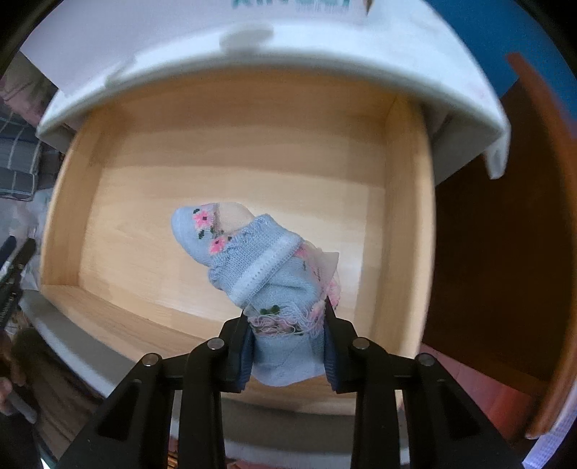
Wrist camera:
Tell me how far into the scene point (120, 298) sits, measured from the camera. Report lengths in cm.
20.6cm
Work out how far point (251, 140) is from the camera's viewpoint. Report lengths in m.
0.217m
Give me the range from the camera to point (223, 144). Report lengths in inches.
8.6in
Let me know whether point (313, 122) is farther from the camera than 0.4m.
no
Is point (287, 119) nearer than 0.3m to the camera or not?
yes
